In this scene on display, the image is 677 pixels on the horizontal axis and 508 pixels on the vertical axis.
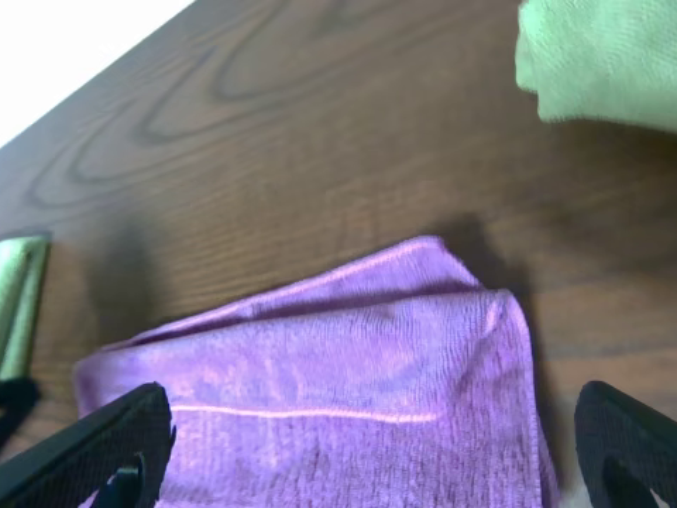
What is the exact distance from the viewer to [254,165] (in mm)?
305

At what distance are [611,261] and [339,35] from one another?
0.682 feet

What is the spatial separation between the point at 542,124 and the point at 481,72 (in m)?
0.044

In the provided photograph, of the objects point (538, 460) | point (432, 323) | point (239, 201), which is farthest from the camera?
point (239, 201)

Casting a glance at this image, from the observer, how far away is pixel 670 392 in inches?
6.01

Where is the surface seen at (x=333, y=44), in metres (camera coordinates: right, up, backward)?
(-0.003, 0.131, -0.286)

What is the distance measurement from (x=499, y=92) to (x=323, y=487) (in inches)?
8.28

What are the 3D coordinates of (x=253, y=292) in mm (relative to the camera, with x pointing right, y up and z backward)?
(-51, -24, -282)

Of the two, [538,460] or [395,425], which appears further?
[395,425]

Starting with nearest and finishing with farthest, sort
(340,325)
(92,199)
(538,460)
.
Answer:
(538,460)
(340,325)
(92,199)

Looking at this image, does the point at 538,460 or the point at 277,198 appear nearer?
the point at 538,460

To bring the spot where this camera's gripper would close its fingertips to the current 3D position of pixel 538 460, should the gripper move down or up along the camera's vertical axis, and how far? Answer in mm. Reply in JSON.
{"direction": "down", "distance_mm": 43}

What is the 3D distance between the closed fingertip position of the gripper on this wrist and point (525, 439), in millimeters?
107

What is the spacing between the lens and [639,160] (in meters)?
0.172

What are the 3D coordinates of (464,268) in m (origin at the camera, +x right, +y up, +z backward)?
(0.057, -0.007, -0.202)

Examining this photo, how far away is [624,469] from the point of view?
7.2cm

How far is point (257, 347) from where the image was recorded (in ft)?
0.808

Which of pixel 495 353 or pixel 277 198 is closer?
pixel 495 353

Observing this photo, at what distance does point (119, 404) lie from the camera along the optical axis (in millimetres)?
88

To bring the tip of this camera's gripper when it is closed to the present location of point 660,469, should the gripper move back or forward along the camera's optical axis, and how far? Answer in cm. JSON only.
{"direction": "back", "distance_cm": 3.3}

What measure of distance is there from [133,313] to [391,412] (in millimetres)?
231

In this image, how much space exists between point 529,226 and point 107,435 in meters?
0.171

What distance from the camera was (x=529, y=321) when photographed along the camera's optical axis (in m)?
0.185

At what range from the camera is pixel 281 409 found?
0.786 feet

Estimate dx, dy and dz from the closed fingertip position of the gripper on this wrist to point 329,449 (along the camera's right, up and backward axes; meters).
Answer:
(-0.010, -0.062, -0.131)

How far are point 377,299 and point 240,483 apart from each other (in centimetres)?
13.1

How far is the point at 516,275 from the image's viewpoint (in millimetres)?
191
